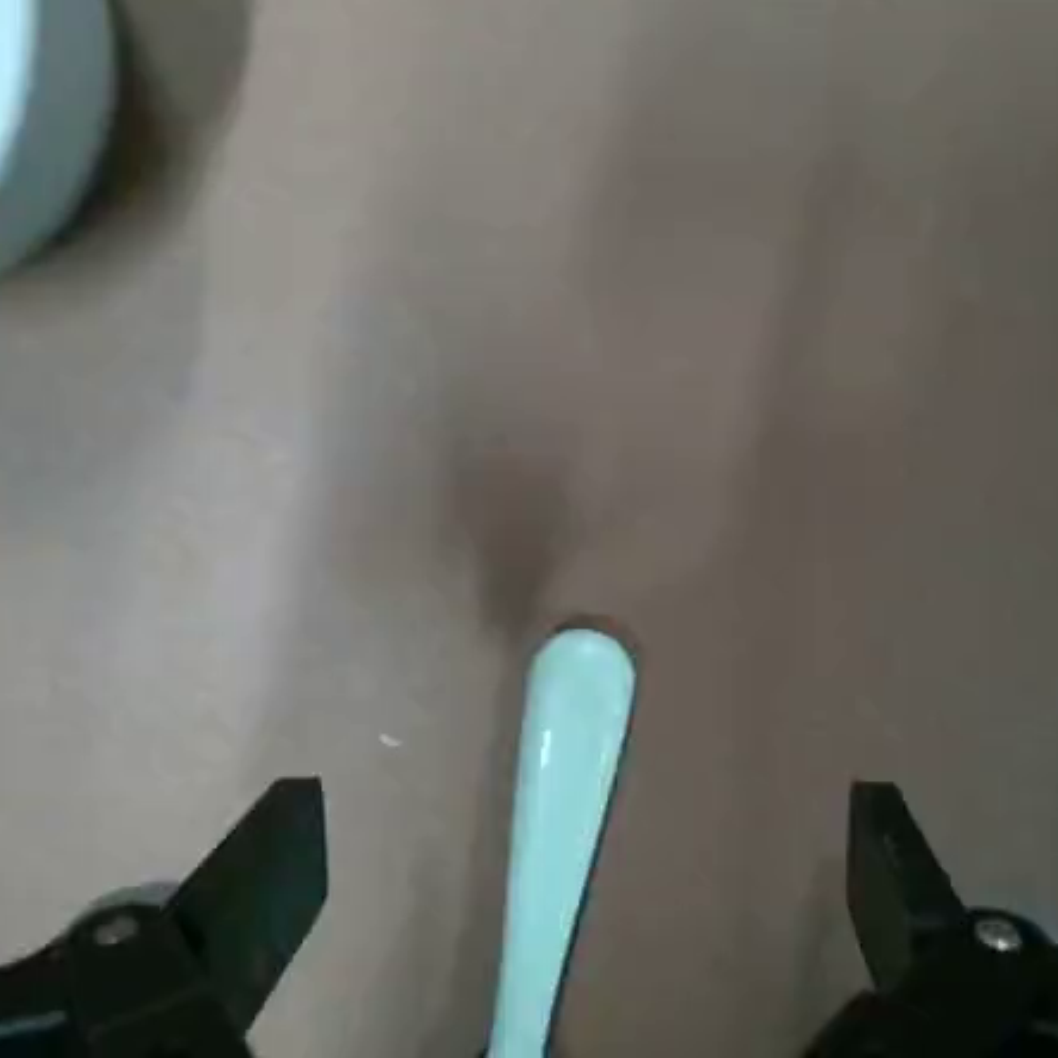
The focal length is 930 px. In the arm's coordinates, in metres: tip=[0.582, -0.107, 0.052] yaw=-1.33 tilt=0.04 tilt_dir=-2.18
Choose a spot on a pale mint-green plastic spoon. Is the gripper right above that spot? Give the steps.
Pale mint-green plastic spoon: at (580, 689)
Where the gripper would land: (601, 697)
Offset right in the image ≈ -0.005 m
Offset up in the image ≈ 0.002 m
Image right, in the arm's axes = (cos(yaw), sin(yaw)) = (cos(-1.33), sin(-1.33)) = (0.238, -0.971)
Image up, in the arm's axes = (-sin(yaw), cos(yaw)) = (0.971, 0.238)
Move = offset right × image right + offset up × image up = -0.005 × (0.238, -0.971) + 0.002 × (0.971, 0.238) = (0.001, 0.005) m
Target = tip + move = (0.582, -0.107) + (0.001, 0.005) = (0.583, -0.102) m
Distance to move = √(0.001² + 0.005²) = 0.005 m
Lined up (within 0.02 m)? 0.005 < 0.02, so yes
